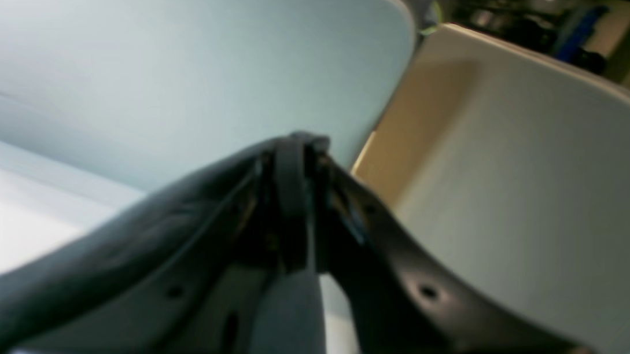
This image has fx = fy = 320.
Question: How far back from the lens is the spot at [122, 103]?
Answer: It's 0.515 m away.

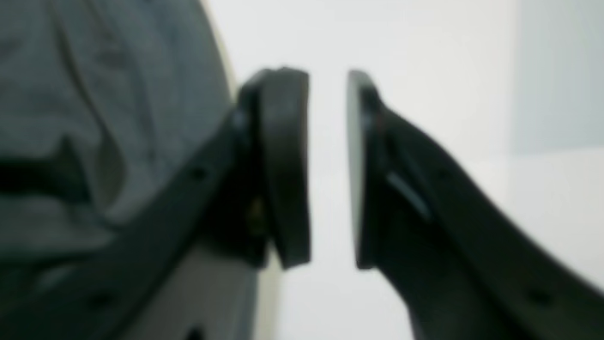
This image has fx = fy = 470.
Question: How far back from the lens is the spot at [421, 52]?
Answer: It's 0.251 m away.

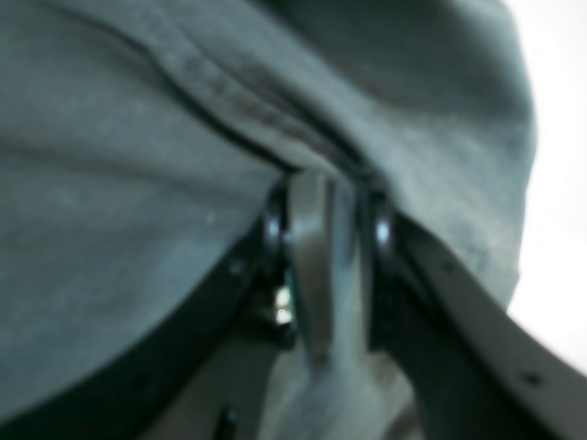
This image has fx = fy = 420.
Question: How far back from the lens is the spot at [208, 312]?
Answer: It's 0.074 m away.

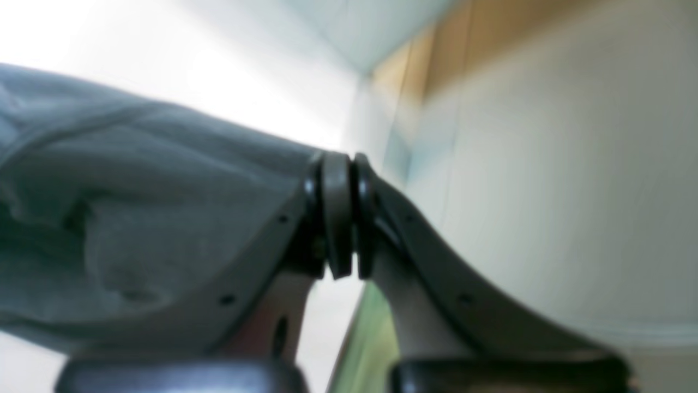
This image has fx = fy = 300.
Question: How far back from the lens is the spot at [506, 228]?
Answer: It's 0.374 m away.

